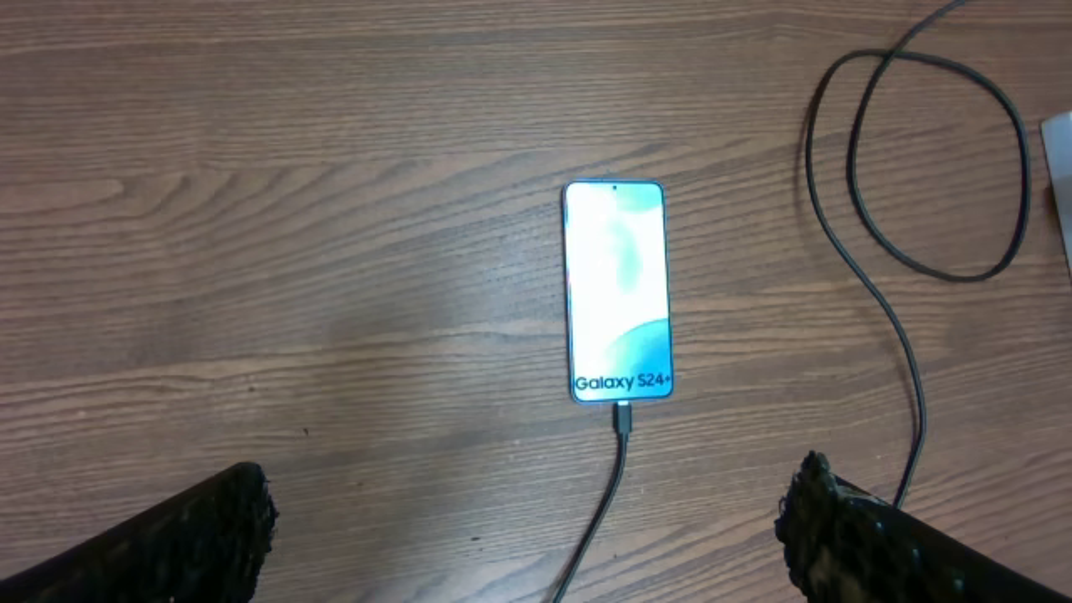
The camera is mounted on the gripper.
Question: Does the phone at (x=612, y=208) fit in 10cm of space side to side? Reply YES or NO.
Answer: YES

